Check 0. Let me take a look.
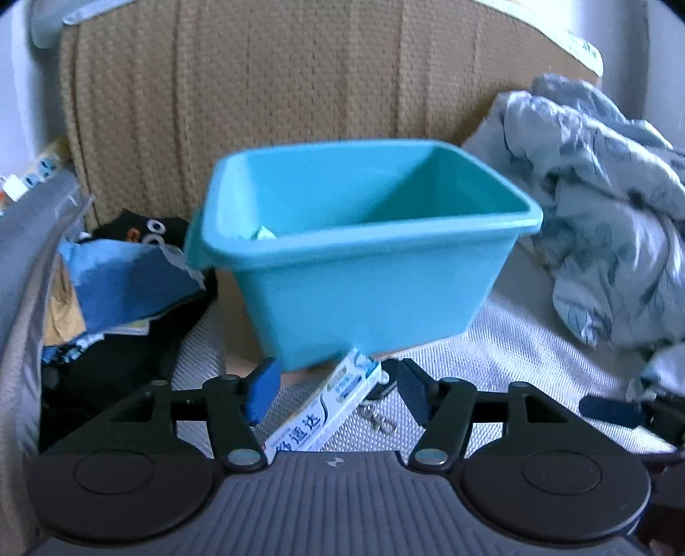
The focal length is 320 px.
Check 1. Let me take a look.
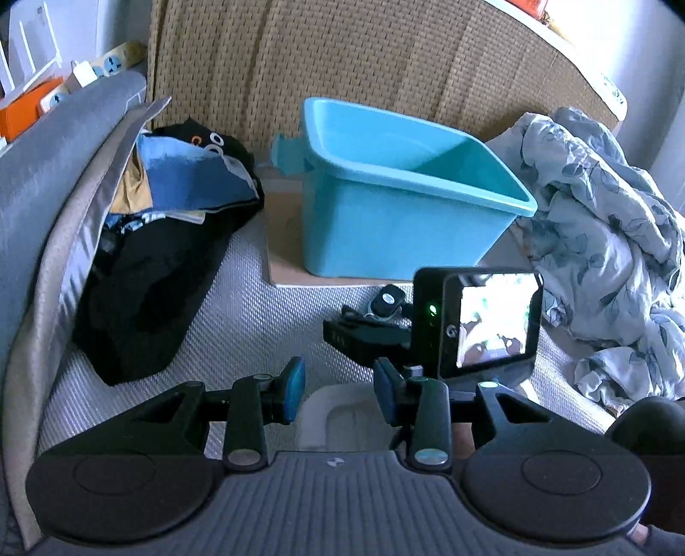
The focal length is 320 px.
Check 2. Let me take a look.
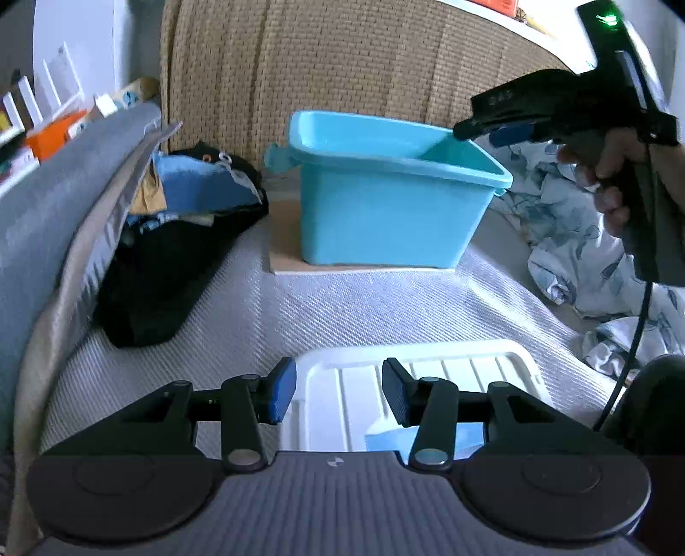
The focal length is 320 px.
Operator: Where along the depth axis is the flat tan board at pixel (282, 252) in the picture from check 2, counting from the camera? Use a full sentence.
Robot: The image puts the flat tan board at pixel (282, 252) in the picture from check 2 at a depth of 40.1 cm.
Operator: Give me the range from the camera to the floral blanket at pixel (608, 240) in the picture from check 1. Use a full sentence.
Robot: The camera is separated from the floral blanket at pixel (608, 240) in the picture from check 1 by 33.9 cm.
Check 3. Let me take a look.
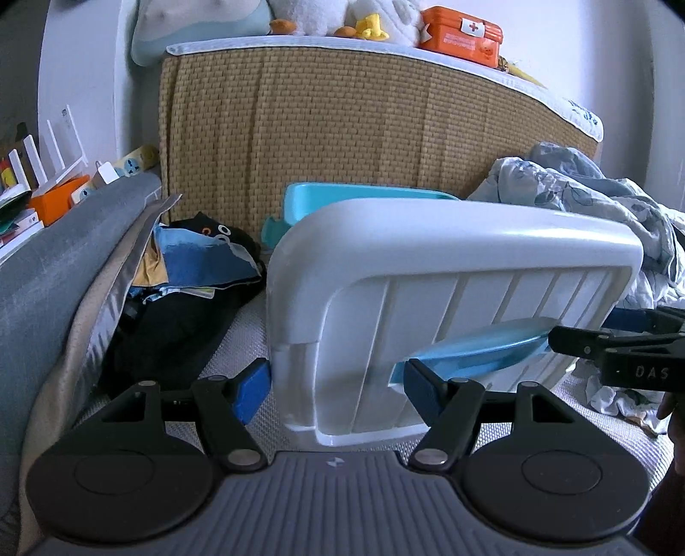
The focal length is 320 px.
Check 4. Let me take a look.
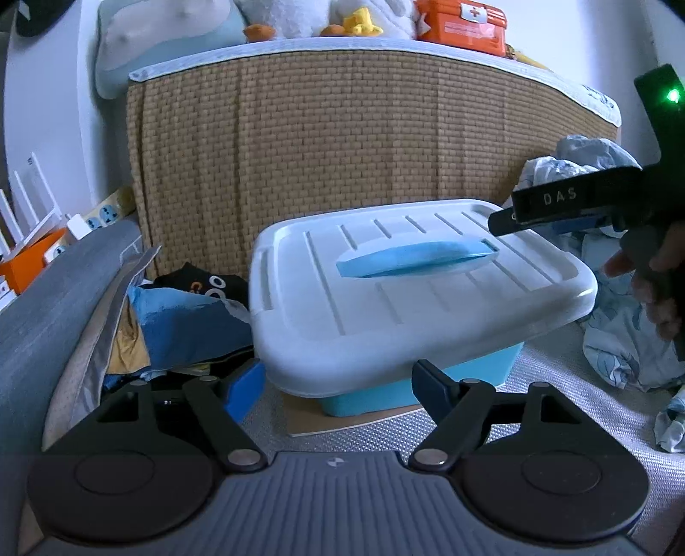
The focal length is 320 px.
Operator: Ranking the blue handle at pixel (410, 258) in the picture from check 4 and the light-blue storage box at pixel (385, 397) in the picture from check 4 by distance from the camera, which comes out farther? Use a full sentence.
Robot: Between the blue handle at pixel (410, 258) in the picture from check 4 and the light-blue storage box at pixel (385, 397) in the picture from check 4, the object deeper in the scene is the light-blue storage box.
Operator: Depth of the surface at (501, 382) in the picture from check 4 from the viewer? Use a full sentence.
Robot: The estimated depth of the surface at (501, 382) in the picture from check 4 from the camera is 31.7 cm.
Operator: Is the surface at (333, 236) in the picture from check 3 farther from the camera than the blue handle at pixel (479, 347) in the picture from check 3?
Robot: No.
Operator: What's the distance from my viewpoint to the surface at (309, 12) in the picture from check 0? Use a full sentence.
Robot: From the lens, the surface at (309, 12) in the picture from check 0 is about 32.7 cm away.
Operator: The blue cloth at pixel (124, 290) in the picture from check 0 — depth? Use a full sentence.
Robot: The blue cloth at pixel (124, 290) in the picture from check 0 is at a depth of 28.1 cm.
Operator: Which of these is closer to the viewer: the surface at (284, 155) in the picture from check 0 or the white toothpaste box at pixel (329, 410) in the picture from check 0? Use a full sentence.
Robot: The nearer to the camera, of the surface at (284, 155) in the picture from check 0 and the white toothpaste box at pixel (329, 410) in the picture from check 0, is the white toothpaste box at pixel (329, 410) in the picture from check 0.
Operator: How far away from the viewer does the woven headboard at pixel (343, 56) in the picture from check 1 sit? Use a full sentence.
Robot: The woven headboard at pixel (343, 56) in the picture from check 1 has a depth from the camera of 42.3 cm.
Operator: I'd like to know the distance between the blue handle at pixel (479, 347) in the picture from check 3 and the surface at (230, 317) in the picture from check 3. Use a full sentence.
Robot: A string stretched from the blue handle at pixel (479, 347) in the picture from check 3 to the surface at (230, 317) in the picture from check 3 would measure 32.6 cm.
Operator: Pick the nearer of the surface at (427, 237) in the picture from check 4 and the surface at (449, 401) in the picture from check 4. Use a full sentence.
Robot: Measured from the camera, the closer of the surface at (427, 237) in the picture from check 4 and the surface at (449, 401) in the picture from check 4 is the surface at (449, 401) in the picture from check 4.
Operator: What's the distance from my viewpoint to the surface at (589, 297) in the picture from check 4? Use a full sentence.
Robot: By my estimate, the surface at (589, 297) in the picture from check 4 is 17.8 cm from the camera.
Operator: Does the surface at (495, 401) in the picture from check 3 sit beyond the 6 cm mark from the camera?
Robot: Yes.
